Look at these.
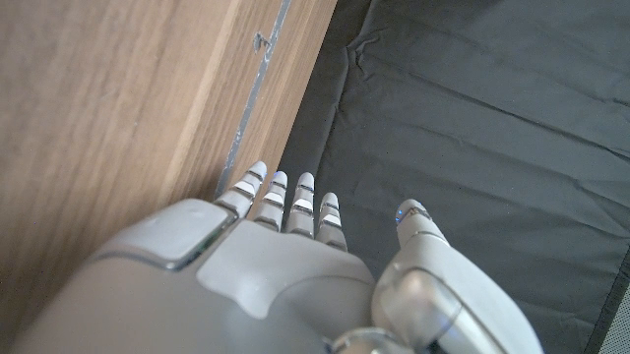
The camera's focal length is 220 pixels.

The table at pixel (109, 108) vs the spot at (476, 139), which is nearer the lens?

the table at pixel (109, 108)

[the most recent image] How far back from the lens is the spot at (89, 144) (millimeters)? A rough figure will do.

about 84 millimetres

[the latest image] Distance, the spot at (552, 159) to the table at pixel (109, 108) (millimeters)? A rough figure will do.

about 725 millimetres

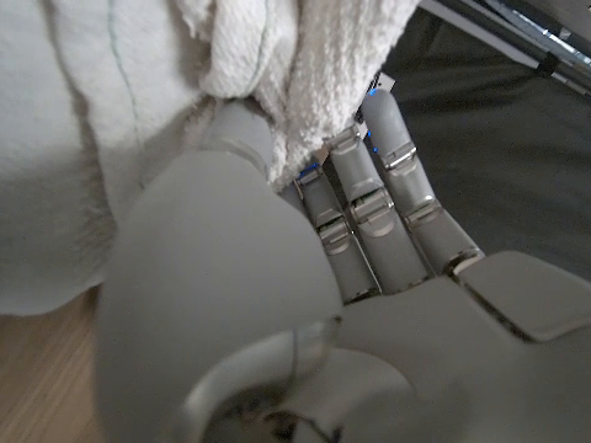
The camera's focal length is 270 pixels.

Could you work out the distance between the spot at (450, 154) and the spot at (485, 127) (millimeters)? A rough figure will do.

about 82 millimetres

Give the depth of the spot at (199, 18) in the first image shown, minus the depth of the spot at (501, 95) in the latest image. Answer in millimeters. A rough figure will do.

-400 millimetres

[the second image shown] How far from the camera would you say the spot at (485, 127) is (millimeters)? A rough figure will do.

about 524 millimetres

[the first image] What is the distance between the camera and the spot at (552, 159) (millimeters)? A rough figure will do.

about 487 millimetres

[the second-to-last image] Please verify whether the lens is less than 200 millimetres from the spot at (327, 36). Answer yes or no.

no

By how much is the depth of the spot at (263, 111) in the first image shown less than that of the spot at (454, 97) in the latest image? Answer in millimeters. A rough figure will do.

285 millimetres

